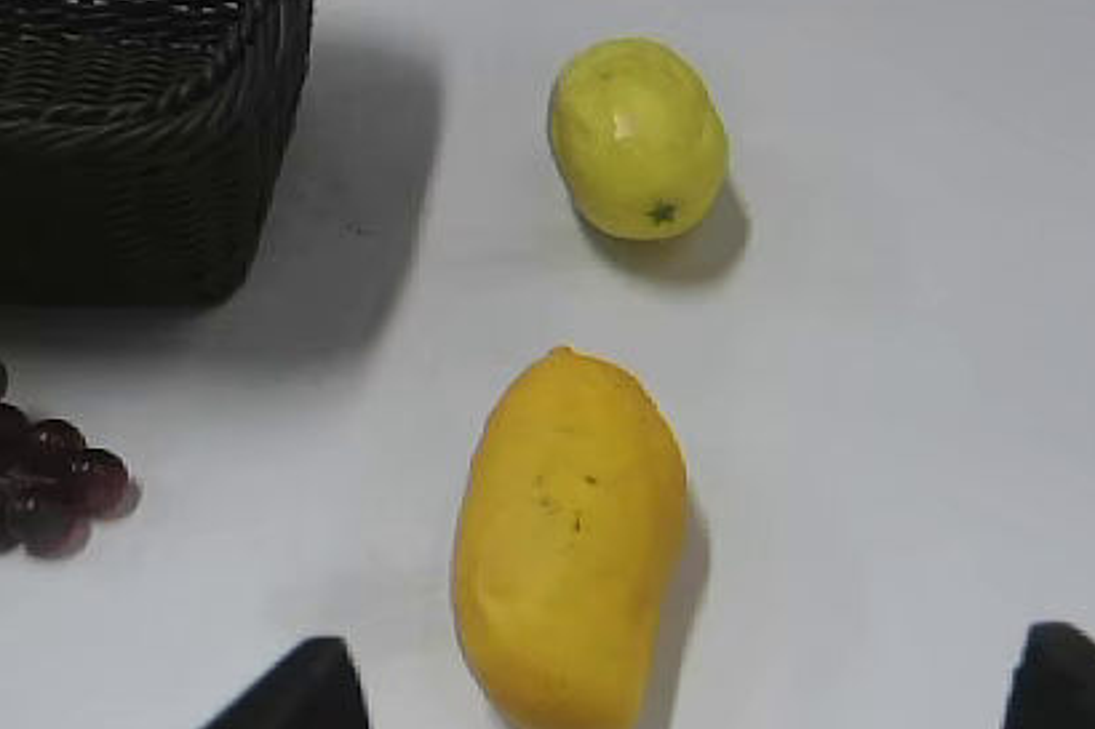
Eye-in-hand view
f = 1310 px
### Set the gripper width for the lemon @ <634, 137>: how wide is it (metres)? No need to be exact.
Approximately 0.06 metres.

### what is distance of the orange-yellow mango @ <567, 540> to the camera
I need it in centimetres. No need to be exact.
The camera is 32 centimetres from the orange-yellow mango @ <567, 540>.

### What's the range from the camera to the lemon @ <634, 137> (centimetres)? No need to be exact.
About 40 centimetres from the camera.

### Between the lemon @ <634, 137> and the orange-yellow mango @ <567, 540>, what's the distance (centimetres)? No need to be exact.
About 15 centimetres.

